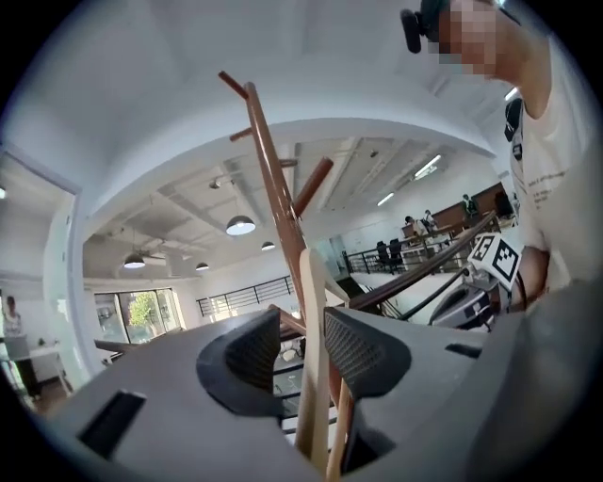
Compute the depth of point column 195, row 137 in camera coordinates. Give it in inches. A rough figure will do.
28 in
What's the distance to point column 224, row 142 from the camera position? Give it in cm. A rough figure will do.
75 cm
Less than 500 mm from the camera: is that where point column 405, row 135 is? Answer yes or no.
no
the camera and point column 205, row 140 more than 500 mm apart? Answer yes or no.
yes
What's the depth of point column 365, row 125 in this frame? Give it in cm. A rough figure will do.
93 cm
